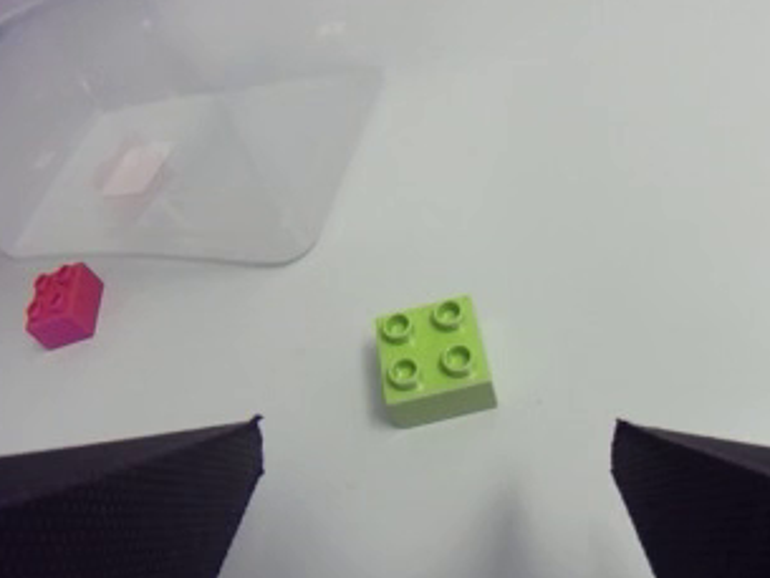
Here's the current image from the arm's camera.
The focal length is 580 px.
1. Does a 0.8 inches opening suffice to grasp the green brick at (435, 382) across its width?
no
2. Which is farther away in this picture, the red duplo brick at (59, 316) or the container?
the red duplo brick
